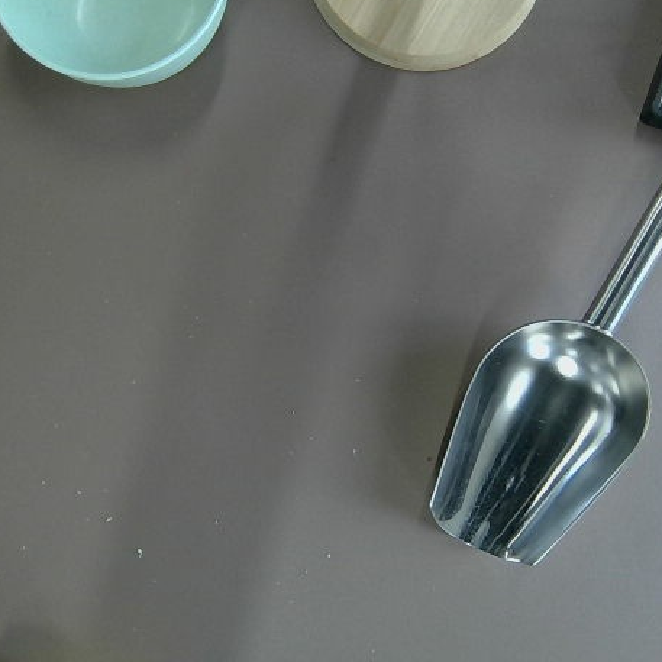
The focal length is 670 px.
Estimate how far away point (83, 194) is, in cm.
41.5
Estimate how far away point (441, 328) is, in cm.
40.8
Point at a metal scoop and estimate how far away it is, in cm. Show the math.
Position in the image: (554, 412)
Opposite edges: (526, 326), (649, 408)
Span in pixels = sqrt((649 - 526)**2 + (408 - 326)**2) = 148 px
Physical span ~ 7.9 cm
Distance from the camera = focal length * physical span / span in pixels = 670 * 7.9 / 148 = 35.8 cm
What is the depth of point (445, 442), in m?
0.404
